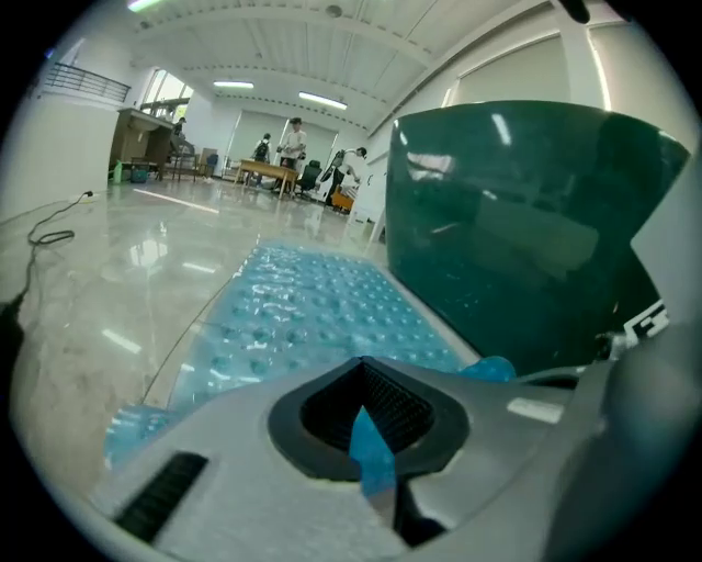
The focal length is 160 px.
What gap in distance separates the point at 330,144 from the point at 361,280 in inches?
199.64

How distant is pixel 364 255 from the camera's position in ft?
2.293

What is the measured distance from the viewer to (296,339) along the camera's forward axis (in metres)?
0.198

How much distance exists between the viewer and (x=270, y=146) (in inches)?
127.29

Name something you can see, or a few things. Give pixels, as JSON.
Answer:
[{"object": "bathtub", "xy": [516, 242]}]

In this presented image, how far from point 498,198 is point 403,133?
1.425ft

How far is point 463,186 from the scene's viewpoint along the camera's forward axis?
31.7cm

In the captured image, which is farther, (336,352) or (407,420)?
(336,352)

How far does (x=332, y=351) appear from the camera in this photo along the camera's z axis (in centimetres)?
20.2

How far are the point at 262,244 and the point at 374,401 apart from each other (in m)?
0.474

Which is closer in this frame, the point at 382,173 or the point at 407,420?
the point at 407,420

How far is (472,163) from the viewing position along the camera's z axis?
285 millimetres

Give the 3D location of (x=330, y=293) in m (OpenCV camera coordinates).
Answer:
(-0.050, 0.035, 0.328)

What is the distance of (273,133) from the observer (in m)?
3.416

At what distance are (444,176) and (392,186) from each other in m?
0.225

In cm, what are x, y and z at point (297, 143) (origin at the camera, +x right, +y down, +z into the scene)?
(-108.9, -252.1, 253.0)

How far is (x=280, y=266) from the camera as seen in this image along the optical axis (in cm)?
35.3
